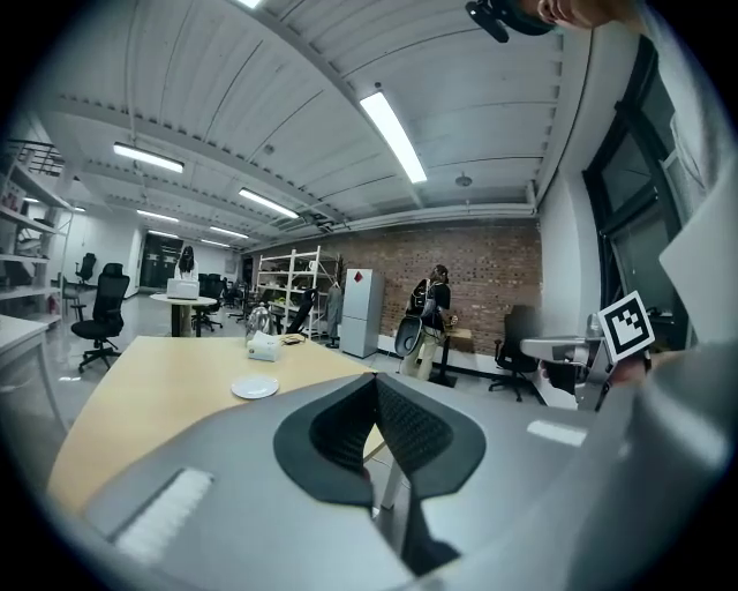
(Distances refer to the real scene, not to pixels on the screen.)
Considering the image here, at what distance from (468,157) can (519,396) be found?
9.694 feet

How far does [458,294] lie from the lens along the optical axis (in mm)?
2672

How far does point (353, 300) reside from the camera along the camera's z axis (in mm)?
2951

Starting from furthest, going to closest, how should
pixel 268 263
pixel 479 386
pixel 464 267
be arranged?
pixel 268 263 → pixel 464 267 → pixel 479 386

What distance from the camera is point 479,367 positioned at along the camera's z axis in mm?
2367

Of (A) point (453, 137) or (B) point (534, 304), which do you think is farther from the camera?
(B) point (534, 304)

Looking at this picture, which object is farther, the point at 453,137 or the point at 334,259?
the point at 334,259

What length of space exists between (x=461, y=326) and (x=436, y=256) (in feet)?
4.074

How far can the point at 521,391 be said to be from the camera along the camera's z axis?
1.703m

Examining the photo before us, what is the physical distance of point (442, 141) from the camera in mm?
1523

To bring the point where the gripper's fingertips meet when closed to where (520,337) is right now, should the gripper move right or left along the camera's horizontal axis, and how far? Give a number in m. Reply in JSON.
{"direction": "right", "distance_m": 1.993}

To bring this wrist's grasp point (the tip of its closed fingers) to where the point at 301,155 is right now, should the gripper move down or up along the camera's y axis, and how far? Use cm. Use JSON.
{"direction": "up", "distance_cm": 190.9}

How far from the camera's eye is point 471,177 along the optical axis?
200.0 centimetres

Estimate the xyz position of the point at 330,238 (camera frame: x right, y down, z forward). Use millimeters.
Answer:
(-1066, -1327, 4210)

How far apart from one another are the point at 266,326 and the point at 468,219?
10.453 feet

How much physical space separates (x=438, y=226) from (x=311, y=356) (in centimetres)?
294.8

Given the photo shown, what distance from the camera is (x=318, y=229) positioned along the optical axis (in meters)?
3.962

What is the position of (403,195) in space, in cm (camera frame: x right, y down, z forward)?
(52.3, -165.4, 277.5)

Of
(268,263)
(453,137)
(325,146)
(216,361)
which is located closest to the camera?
(216,361)

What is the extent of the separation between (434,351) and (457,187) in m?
2.414

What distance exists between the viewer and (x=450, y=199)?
2.647 metres

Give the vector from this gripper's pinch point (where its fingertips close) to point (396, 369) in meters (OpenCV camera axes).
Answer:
(0.350, 1.161, 2.419)

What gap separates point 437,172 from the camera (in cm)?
206.7

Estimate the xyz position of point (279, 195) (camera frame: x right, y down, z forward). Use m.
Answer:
(-1.839, -1.887, 2.952)

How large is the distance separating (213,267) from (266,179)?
13.522ft

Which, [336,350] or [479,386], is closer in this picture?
[479,386]

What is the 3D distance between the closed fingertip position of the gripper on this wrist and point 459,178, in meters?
2.243
